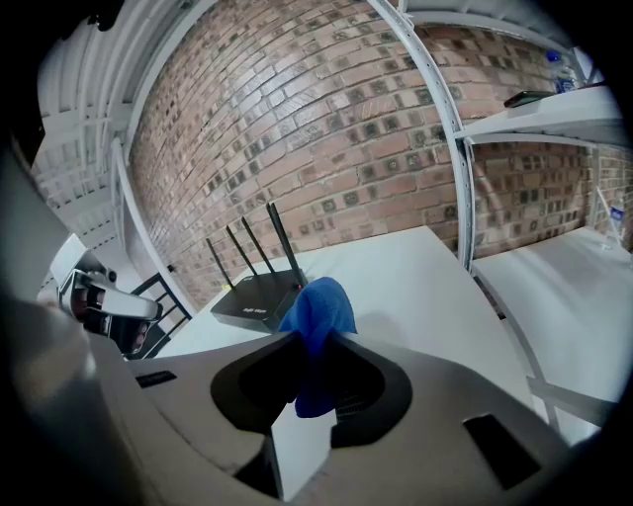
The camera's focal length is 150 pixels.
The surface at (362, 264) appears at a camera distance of 39 cm.
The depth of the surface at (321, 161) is 45 cm.
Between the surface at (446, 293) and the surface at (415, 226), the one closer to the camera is the surface at (446, 293).
